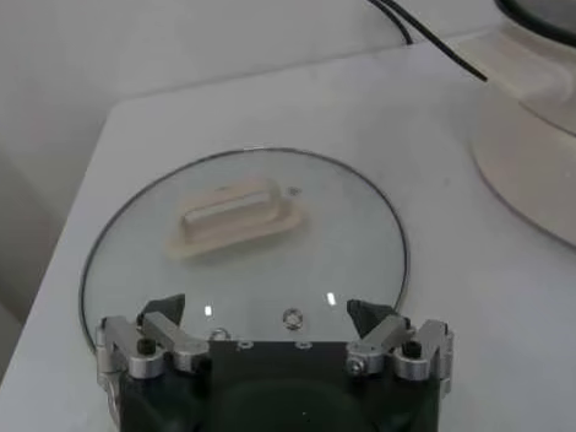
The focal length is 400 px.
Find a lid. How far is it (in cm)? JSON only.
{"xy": [261, 232], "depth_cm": 32.0}
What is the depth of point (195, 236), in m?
0.32
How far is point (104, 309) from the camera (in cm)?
33.2
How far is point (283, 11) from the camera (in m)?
0.55
